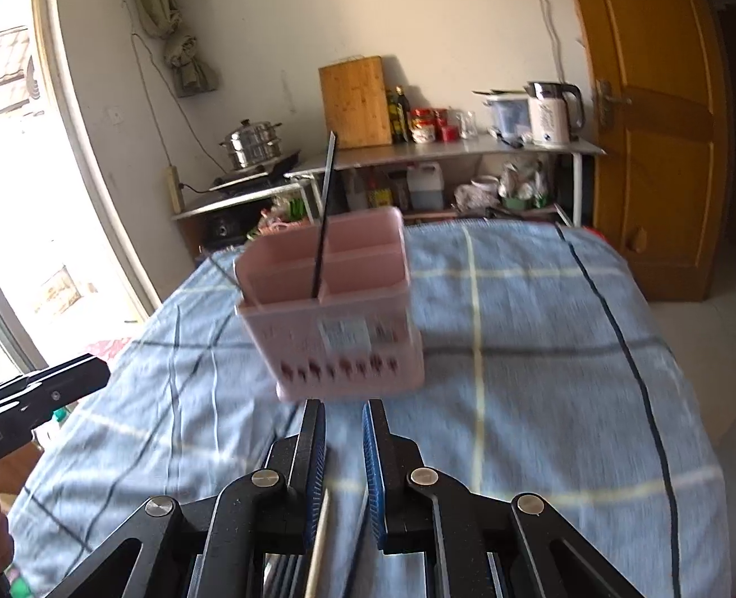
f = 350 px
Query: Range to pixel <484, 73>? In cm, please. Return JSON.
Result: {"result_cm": 126.1}
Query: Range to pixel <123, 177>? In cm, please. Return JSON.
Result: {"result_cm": 116.5}
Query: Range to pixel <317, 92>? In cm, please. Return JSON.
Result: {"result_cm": 148.2}
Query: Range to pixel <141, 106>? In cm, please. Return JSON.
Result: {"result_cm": 117.9}
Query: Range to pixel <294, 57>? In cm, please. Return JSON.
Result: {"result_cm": 138.3}
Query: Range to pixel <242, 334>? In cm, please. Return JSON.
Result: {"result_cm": 43.5}
